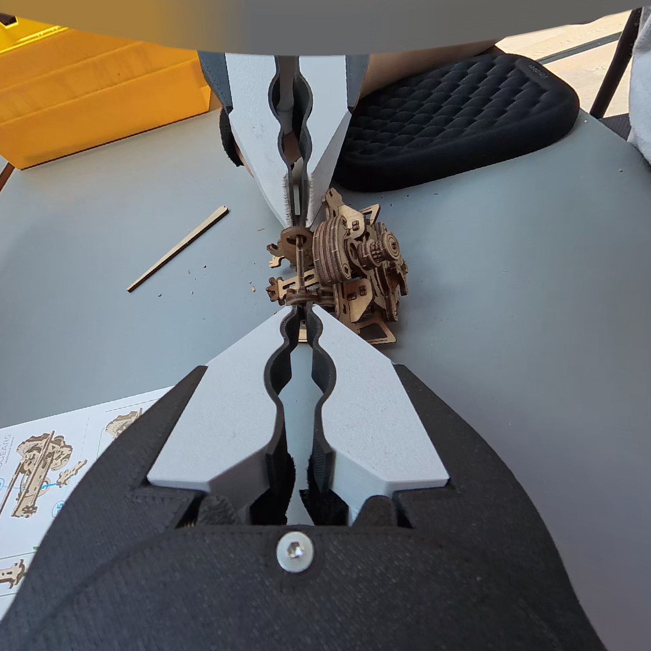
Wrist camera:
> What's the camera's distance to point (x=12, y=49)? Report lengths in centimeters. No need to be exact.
Roughly 29cm from the viewpoint.
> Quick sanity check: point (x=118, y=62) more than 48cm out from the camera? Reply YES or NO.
NO
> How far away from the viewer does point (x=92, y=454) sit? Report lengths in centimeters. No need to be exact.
About 17cm from the camera.
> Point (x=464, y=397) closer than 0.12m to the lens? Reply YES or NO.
NO
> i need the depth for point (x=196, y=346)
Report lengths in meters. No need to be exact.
The depth is 0.20m.
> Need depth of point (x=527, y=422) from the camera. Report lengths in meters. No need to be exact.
Estimated at 0.15m.
